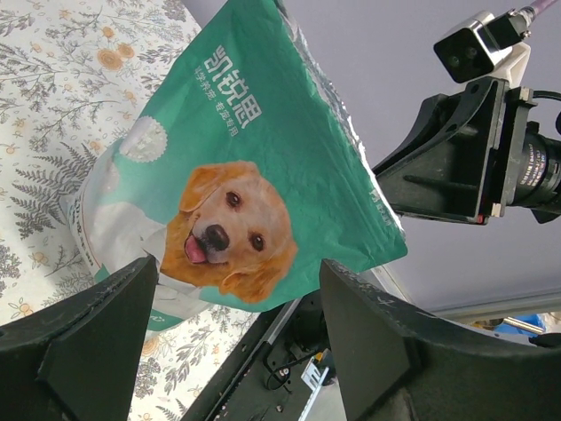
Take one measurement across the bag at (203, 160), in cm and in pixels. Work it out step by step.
Actual size ≈ 19.8 cm
Opposite edges: (165, 78), (272, 307)
Size in pixels = √((272 − 165)² + (307 − 78)²) = 253 px
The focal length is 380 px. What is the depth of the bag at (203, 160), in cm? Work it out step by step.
Depth = focal length × actual size ÷ size in pixels = 380 × 19.8 ÷ 253 = 29.7 cm
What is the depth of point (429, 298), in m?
0.876
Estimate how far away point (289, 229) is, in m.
0.278
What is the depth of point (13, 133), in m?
0.481
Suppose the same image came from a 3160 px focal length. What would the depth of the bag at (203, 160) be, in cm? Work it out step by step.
Depth = focal length × actual size ÷ size in pixels = 3160 × 19.8 ÷ 253 = 247.3 cm
